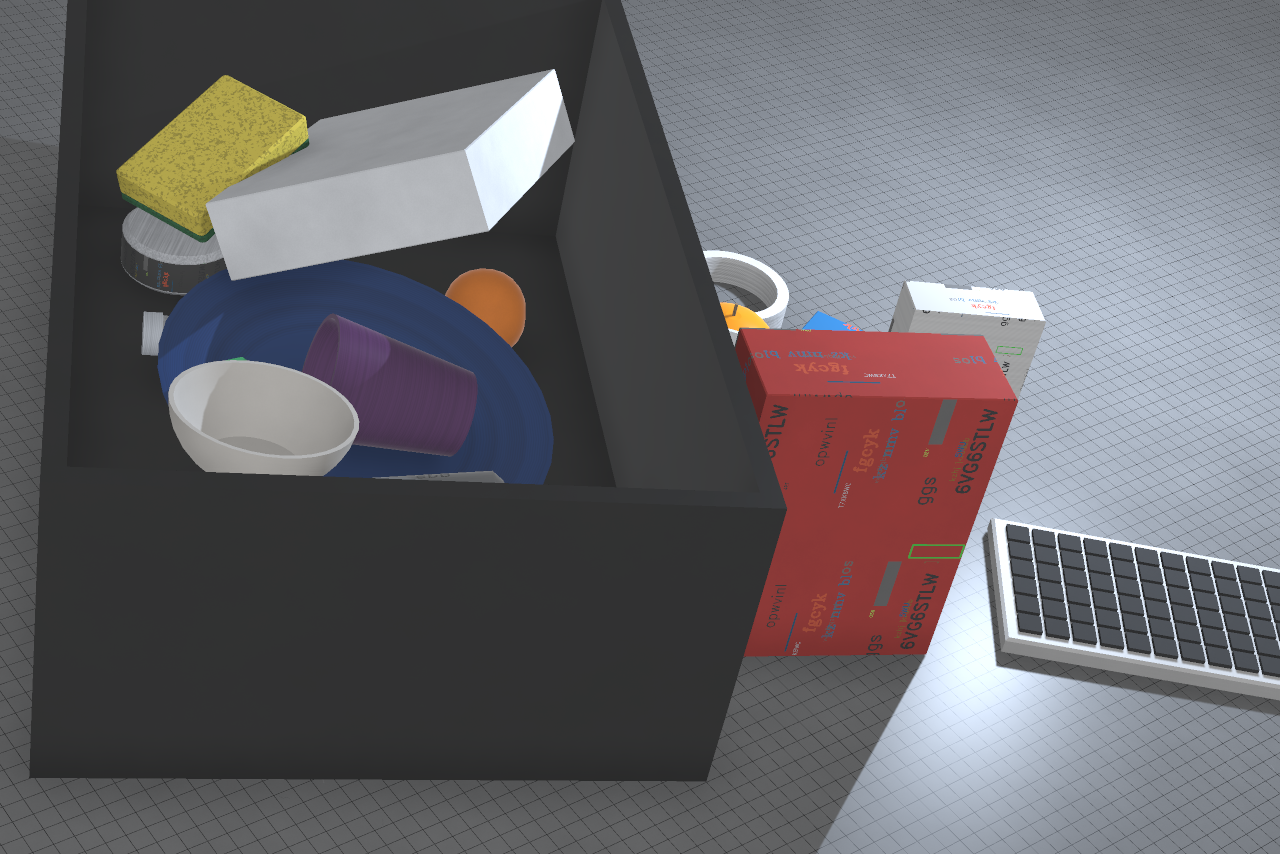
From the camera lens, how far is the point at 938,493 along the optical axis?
4.671 feet

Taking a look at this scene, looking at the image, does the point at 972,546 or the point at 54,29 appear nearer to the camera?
the point at 972,546

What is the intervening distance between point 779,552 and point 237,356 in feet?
1.228

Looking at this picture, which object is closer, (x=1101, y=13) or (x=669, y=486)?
(x=669, y=486)

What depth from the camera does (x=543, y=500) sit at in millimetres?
1222

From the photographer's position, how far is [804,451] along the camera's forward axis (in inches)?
54.23

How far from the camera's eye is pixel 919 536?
144.5 cm

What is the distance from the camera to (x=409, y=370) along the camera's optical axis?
4.677 ft

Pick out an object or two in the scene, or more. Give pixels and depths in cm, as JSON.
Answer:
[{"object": "box", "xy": [395, 177], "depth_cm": 143.8}]

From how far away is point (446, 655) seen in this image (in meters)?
1.283

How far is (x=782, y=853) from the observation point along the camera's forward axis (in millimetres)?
1353

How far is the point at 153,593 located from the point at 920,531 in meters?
0.493

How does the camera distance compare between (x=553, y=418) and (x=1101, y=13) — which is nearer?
(x=553, y=418)

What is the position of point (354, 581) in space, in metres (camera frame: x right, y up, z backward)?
(-0.155, -0.084, -1.236)

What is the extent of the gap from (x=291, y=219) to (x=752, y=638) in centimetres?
40.3

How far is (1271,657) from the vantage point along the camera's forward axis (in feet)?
5.108

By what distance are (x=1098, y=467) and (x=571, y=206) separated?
0.453 metres

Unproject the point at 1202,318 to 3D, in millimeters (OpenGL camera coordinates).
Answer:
(476, 92, -1923)
